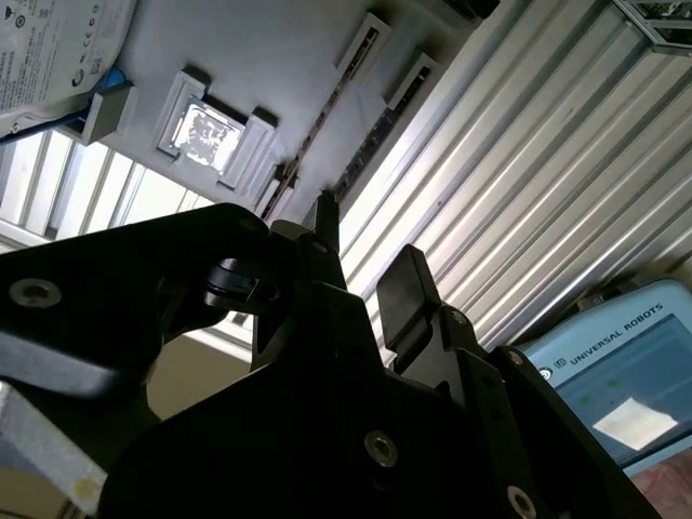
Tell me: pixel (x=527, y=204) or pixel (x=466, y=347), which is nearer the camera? pixel (x=466, y=347)
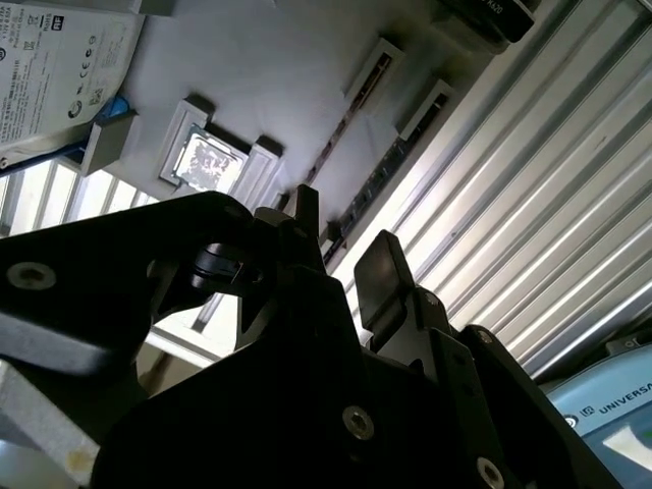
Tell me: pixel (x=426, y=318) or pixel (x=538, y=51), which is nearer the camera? pixel (x=426, y=318)
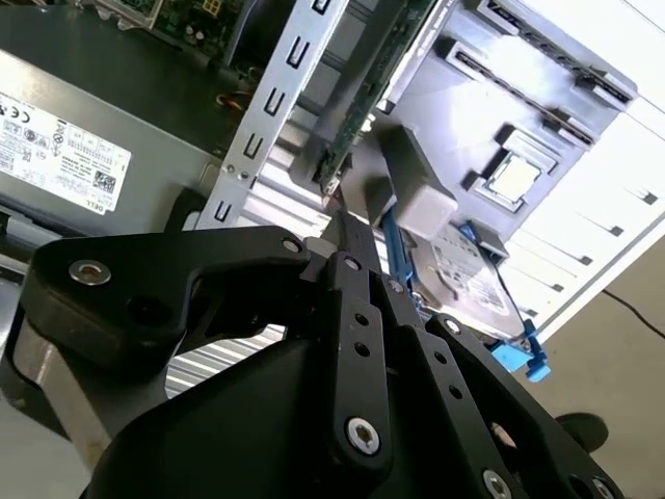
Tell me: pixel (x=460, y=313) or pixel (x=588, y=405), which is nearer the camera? pixel (x=460, y=313)
